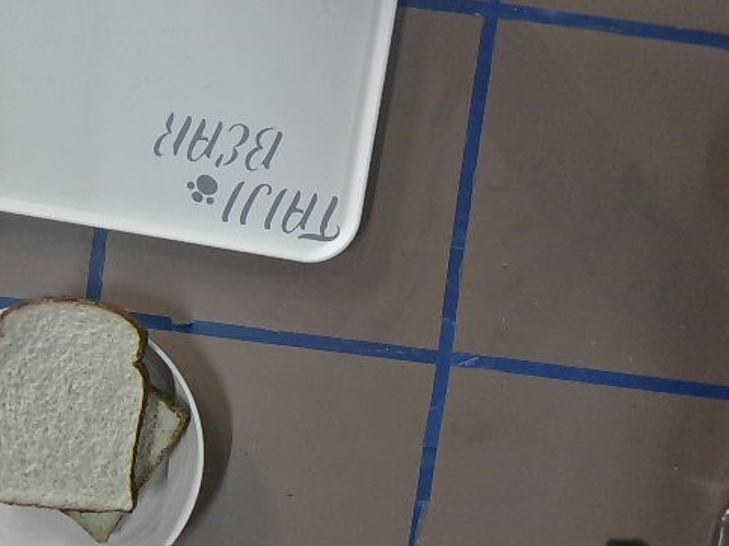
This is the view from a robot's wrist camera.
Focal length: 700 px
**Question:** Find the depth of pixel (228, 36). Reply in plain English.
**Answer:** 47.7 centimetres.

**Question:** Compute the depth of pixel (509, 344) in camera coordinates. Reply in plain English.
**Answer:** Roughly 49.0 centimetres.

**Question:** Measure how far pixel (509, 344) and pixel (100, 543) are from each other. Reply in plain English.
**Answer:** Around 31.7 centimetres, point to point.

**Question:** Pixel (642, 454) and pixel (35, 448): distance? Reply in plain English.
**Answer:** Best guess: 40.8 centimetres.

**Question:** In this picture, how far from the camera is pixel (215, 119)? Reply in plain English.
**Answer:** About 47.7 centimetres from the camera.

